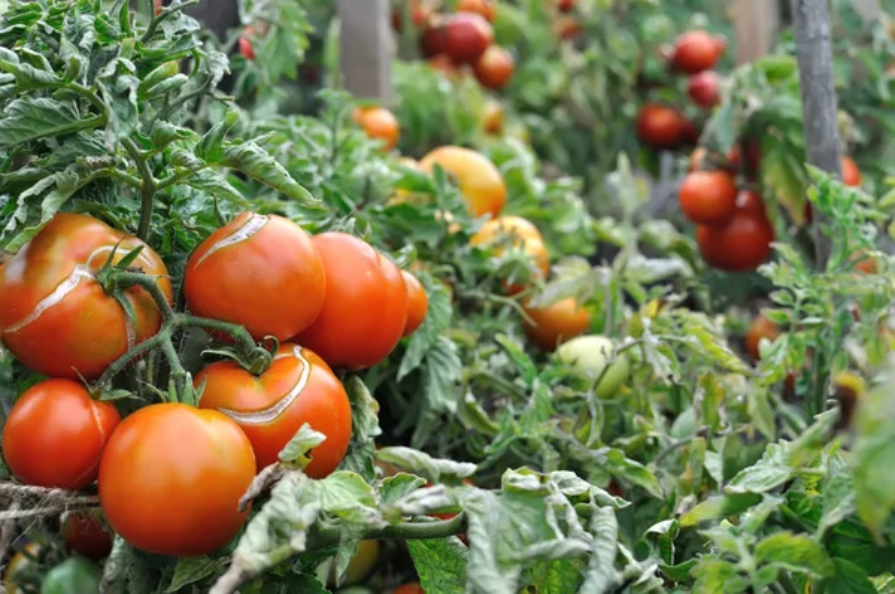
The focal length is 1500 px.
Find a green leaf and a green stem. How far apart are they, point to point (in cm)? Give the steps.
Green leaf: at (264, 170), depth ≈ 75.7 cm
Green stem: at (145, 187), depth ≈ 75.8 cm
Difference across the image ≈ 6.1 cm
Depth difference = 75.8 - 75.7 = 0.1 cm
Straight-line distance = sqrt(difference across the image^2 + depth difference^2) = sqrt(6.1^2 + 0.1^2) = 6.1 cm
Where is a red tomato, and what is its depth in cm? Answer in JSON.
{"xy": [176, 479], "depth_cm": 70.0}
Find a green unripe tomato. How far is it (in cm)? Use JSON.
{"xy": [595, 361], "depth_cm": 107.7}
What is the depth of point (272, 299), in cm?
75.4
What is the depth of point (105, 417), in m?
0.732
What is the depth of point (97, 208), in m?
0.763
